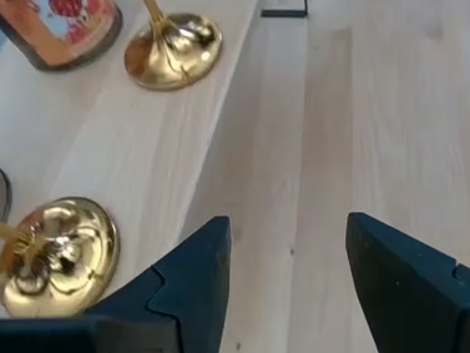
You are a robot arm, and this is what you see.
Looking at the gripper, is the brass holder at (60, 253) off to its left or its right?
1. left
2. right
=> 1.
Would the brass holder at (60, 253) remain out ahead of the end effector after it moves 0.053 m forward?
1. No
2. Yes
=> 2.
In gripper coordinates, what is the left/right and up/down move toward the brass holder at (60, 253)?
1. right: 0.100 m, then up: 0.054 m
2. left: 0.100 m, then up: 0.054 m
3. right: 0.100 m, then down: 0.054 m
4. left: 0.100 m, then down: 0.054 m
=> 4.
